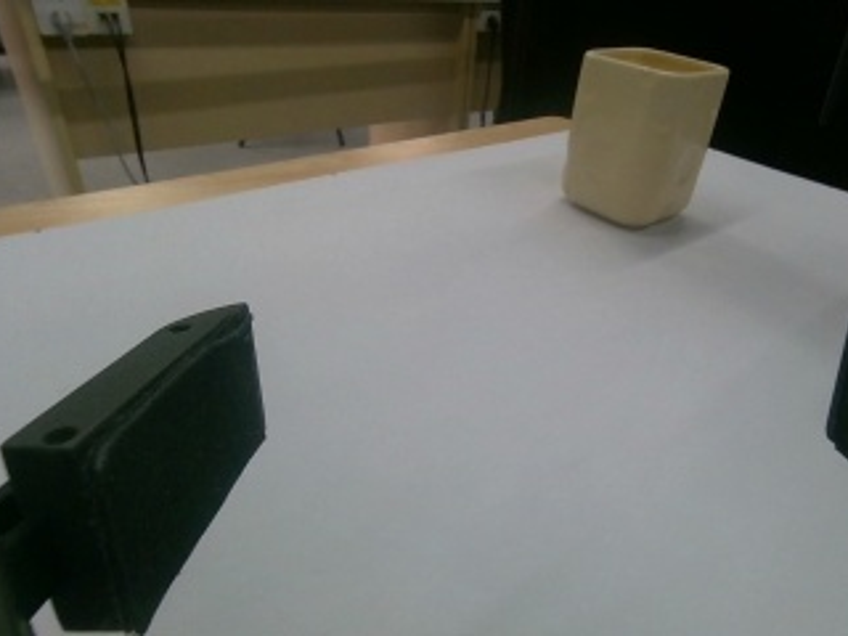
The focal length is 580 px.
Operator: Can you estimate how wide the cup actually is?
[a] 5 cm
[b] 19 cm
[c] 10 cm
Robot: c
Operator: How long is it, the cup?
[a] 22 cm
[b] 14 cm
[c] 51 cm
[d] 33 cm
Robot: b
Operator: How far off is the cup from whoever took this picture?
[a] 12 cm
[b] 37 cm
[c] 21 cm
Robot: b
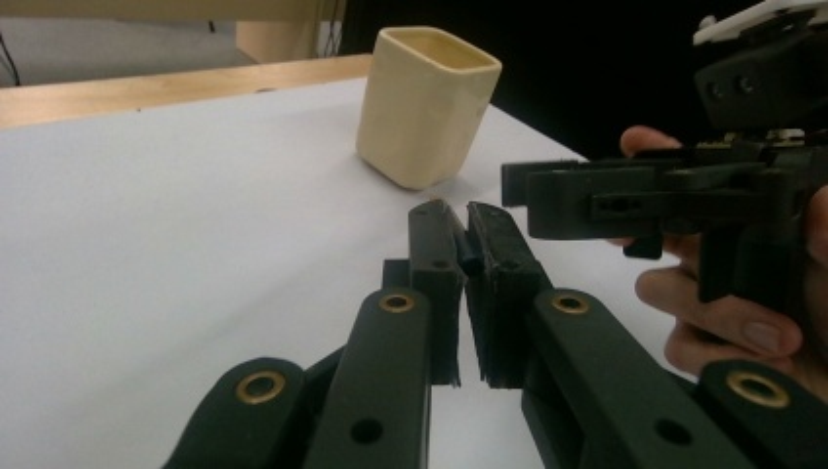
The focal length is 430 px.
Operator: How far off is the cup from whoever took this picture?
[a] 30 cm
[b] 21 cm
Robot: a
